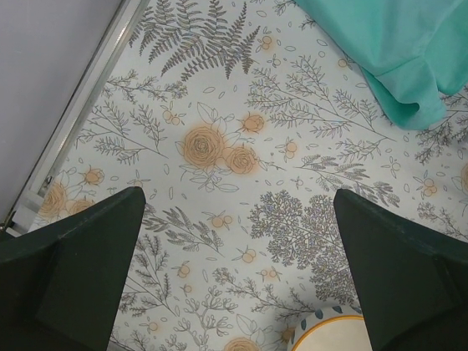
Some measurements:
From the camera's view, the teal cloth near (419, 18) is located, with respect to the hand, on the right.
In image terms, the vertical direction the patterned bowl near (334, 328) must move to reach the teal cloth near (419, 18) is up.
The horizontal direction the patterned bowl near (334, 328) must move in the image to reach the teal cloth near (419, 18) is right.
